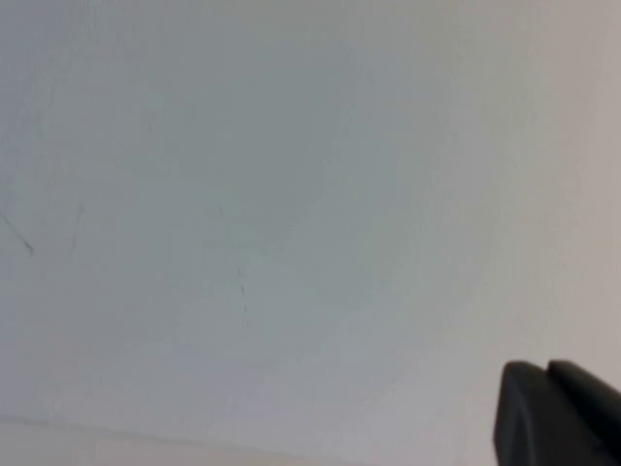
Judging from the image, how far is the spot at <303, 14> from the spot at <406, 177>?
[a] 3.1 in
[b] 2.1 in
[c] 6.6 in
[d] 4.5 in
[c]
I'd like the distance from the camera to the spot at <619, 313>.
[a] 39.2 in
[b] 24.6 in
[b]
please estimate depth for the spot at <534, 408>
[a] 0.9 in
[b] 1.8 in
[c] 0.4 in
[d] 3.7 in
[d]
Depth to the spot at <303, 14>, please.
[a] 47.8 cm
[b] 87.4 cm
[a]
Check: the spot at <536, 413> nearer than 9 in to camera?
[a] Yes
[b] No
[a]
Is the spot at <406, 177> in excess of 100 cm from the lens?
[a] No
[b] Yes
[a]
